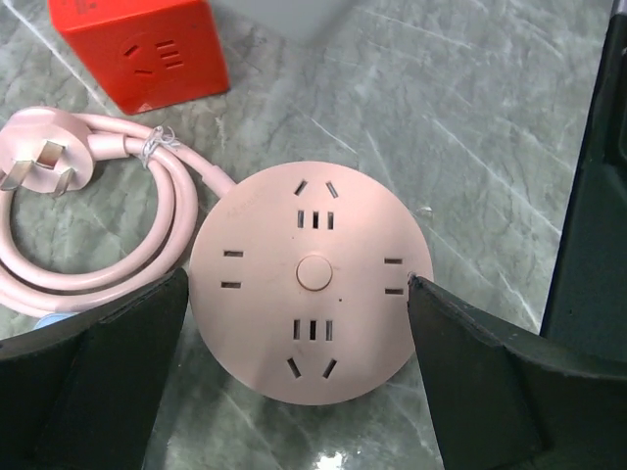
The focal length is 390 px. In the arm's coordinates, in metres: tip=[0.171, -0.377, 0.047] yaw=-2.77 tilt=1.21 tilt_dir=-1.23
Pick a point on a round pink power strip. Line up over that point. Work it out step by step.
Round pink power strip: at (306, 255)
Spot straight below the gripper: (294, 291)
Error right in the image ≈ 0.005 m
Error up in the image ≈ 0.016 m
Image right, in the arm's axes = (cos(yaw), sin(yaw)) = (cos(-2.77), sin(-2.77)) = (-0.932, -0.363)
Image up, in the arm's axes = (-sin(yaw), cos(yaw)) = (0.363, -0.932)
Move = error right × image right + error up × image up = 0.005 × (-0.932, -0.363) + 0.016 × (0.363, -0.932) = (0.001, -0.017) m
New position = tip + move = (0.171, -0.377) + (0.001, -0.017) = (0.172, -0.394) m
Distance to move = √(0.001² + (-0.017)²) = 0.017 m
Lined up before moving (within 0.02 m)? 0.017 < 0.02, so yes
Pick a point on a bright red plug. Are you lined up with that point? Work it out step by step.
Bright red plug: at (151, 51)
Spot straight below the gripper: (294, 291)
Error right in the image ≈ -0.066 m
Error up in the image ≈ 0.097 m
Image right, in the arm's axes = (cos(yaw), sin(yaw)) = (cos(-2.77), sin(-2.77)) = (-0.932, -0.363)
Image up, in the arm's axes = (-sin(yaw), cos(yaw)) = (0.363, -0.932)
Move = error right × image right + error up × image up = -0.066 × (-0.932, -0.363) + 0.097 × (0.363, -0.932) = (0.097, -0.066) m
New position = tip + move = (0.171, -0.377) + (0.097, -0.066) = (0.268, -0.443) m
Distance to move = √(0.097² + (-0.066)²) = 0.117 m
Lined up (within 0.02 m)? 0.117 ≥ 0.02, so no
